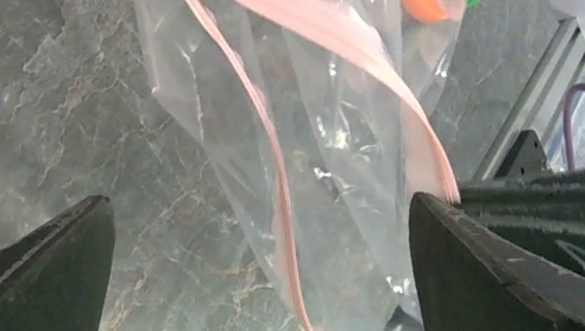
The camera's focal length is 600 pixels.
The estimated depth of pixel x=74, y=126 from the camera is 10.1 inches.
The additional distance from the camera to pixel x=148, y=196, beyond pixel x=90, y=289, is 5.9 inches.
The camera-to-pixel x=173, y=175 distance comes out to 11.4 inches.
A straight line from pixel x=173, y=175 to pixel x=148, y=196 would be 0.7 inches long.
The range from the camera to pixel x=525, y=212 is 6.6 inches.
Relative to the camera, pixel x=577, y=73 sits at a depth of 26.2 inches.
